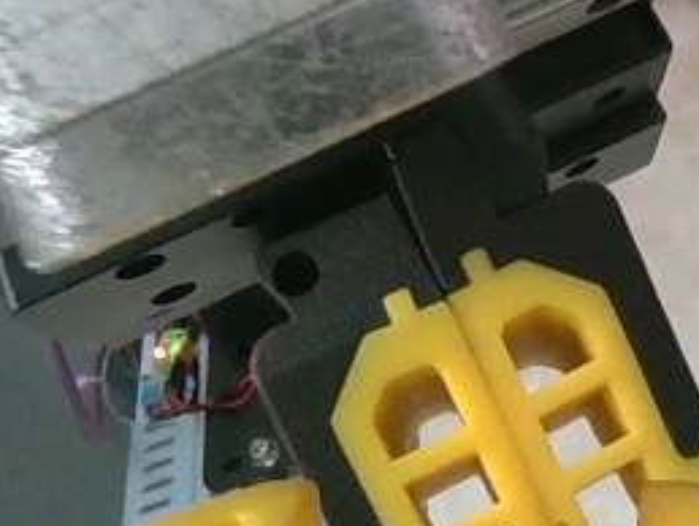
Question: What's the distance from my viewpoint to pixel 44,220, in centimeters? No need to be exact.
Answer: 8 cm

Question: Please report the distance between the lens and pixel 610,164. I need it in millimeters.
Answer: 187 mm

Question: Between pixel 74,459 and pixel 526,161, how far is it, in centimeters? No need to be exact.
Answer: 49 cm

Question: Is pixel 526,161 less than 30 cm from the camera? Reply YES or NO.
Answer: YES

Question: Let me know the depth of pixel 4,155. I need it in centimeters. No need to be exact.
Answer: 8 cm

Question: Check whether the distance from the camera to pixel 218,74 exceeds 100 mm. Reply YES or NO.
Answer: NO

